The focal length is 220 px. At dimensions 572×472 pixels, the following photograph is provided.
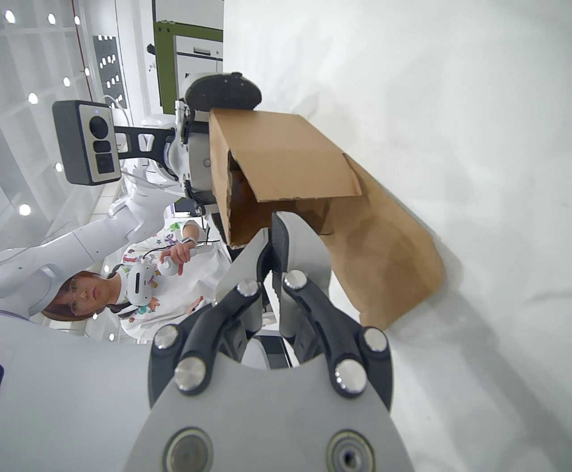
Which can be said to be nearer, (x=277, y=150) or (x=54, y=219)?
(x=277, y=150)

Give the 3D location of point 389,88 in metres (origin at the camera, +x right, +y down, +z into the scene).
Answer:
(0.055, -0.067, 0.104)

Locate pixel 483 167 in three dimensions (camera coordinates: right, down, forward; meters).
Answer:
(0.072, -0.019, 0.071)

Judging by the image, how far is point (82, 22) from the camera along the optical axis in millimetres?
4072

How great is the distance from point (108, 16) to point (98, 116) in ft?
22.723

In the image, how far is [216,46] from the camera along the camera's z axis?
127.1cm

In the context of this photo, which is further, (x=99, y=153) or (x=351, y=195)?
(x=99, y=153)

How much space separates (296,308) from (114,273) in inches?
40.75

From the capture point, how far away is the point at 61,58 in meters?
4.057

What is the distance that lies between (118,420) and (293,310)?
42.8cm

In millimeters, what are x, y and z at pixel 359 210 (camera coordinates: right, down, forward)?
(50, -7, 135)

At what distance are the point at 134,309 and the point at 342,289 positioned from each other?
3.037ft

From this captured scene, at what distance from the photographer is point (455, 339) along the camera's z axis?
8.5 cm

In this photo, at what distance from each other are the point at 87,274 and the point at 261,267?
98.3 cm

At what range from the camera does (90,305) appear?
719 millimetres

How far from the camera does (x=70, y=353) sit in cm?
30.8

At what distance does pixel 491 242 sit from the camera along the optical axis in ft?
0.230

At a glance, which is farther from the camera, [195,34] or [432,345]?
[195,34]

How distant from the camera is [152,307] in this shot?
0.795 m

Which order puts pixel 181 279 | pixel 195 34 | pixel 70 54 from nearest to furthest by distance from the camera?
pixel 195 34 < pixel 181 279 < pixel 70 54

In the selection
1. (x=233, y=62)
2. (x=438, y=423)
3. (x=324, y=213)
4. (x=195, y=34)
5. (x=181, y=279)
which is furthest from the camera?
(x=181, y=279)

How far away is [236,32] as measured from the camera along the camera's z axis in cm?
35.9

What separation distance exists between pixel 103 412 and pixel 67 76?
277.80 inches
